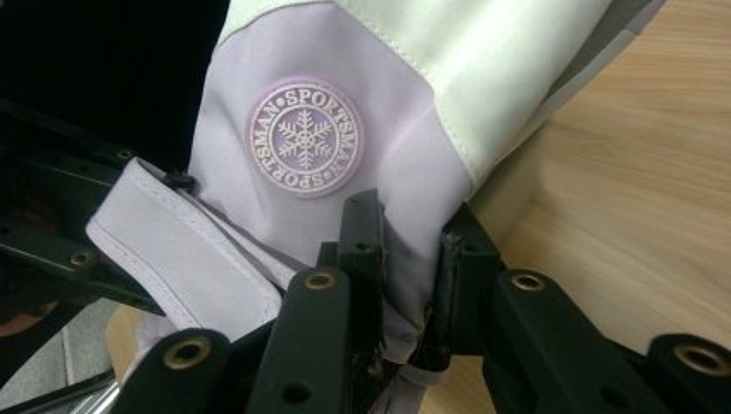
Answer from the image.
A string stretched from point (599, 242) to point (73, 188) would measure 28.5 cm.
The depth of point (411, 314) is 8.8 cm.
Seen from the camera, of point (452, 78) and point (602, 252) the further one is point (602, 252).
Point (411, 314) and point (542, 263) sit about 19.5 cm from each other.
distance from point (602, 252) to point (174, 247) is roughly 24.6 cm
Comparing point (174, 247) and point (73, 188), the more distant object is point (73, 188).
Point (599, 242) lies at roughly 24.2 cm from the camera.
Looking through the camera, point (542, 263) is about 25.0 cm away.
